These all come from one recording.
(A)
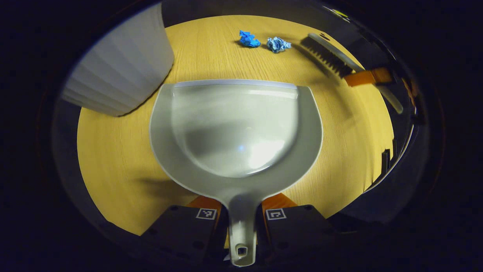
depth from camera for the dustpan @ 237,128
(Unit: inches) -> 6.1
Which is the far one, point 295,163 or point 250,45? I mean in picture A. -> point 250,45
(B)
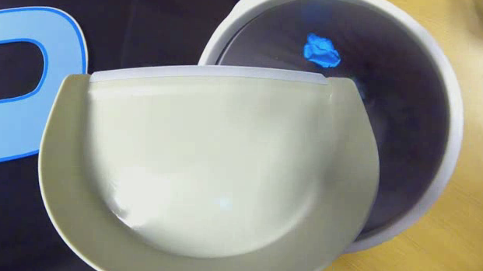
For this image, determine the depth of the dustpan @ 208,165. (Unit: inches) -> 4.4
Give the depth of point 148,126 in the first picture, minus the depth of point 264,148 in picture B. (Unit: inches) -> 1.7
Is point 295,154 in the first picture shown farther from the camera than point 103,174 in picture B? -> Yes
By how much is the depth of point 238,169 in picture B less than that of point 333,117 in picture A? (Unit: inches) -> 2.9
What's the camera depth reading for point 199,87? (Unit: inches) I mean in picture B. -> 4.3
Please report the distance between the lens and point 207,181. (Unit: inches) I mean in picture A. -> 4.9
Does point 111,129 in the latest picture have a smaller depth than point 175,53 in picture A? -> Yes
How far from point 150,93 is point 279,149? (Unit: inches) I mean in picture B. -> 2.6
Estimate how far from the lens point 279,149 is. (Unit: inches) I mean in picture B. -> 4.6
